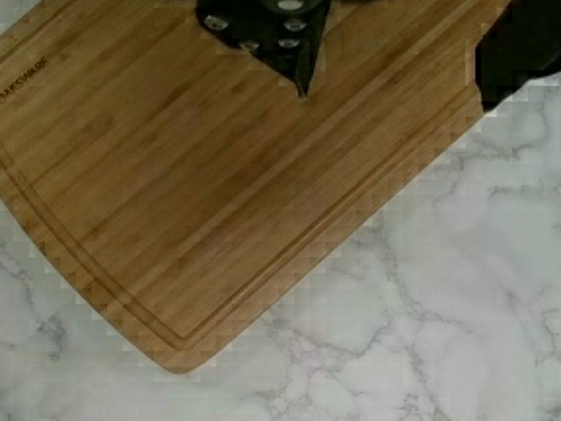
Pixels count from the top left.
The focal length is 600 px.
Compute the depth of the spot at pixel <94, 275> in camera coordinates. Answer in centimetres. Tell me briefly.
The depth of the spot at pixel <94, 275> is 44.3 cm.
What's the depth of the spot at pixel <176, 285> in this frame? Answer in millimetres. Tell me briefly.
The spot at pixel <176, 285> has a depth from the camera of 442 mm.
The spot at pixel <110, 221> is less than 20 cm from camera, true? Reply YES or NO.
NO
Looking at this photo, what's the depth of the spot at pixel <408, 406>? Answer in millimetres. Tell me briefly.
Seen from the camera, the spot at pixel <408, 406> lies at a depth of 442 mm.
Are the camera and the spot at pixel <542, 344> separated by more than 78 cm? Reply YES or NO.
NO
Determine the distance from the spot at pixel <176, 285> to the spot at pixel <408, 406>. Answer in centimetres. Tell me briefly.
Going straight from the spot at pixel <176, 285> to the spot at pixel <408, 406> covers 19.1 cm.
